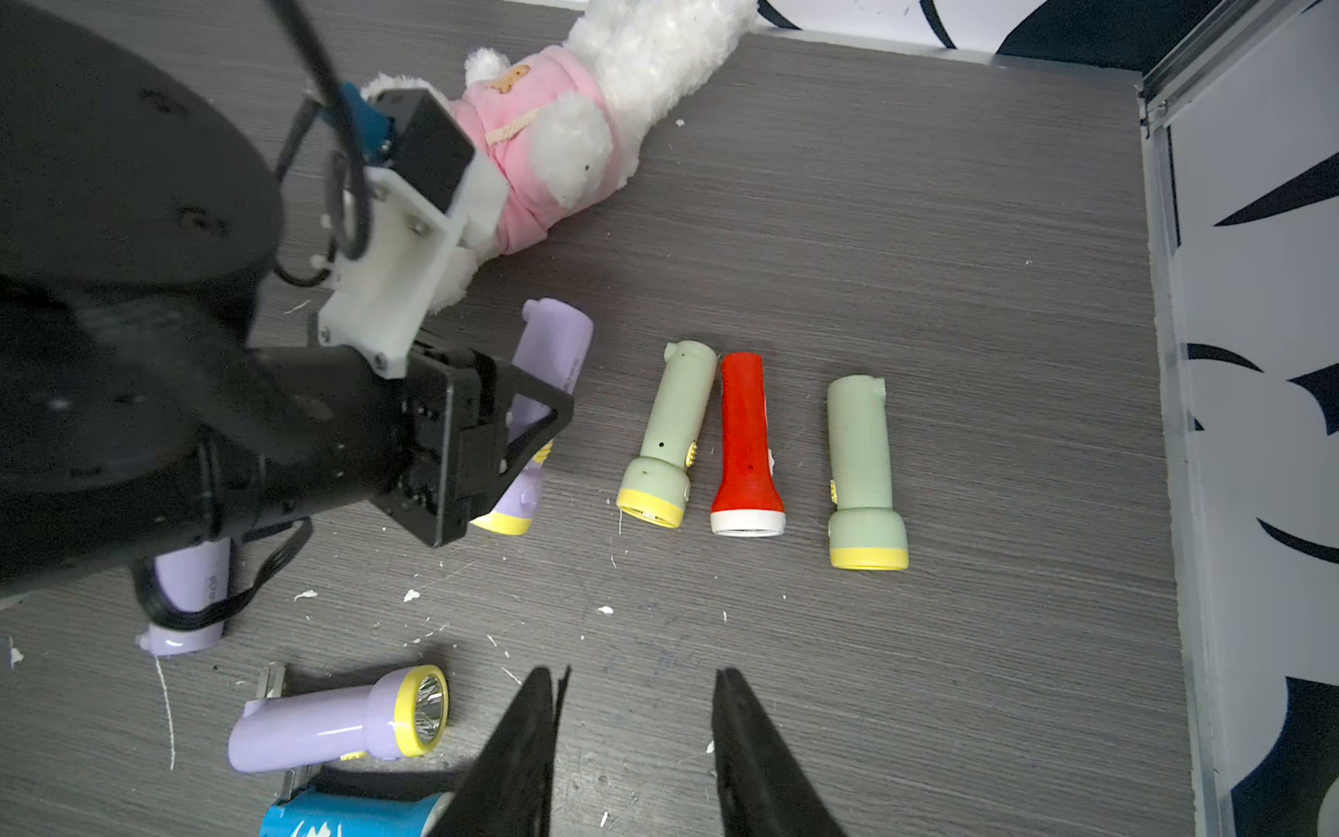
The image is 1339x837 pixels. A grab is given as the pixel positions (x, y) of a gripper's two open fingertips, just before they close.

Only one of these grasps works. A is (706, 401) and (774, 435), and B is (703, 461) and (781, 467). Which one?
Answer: B

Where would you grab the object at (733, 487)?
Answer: [[705, 446], [778, 447]]

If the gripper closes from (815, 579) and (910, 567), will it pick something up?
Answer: No

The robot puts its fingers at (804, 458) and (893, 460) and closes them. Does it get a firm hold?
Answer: Yes

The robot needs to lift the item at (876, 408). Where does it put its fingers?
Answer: [[798, 478], [905, 488]]

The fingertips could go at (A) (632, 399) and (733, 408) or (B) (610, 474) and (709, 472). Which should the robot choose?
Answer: B

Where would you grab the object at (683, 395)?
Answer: [[637, 423], [711, 448]]

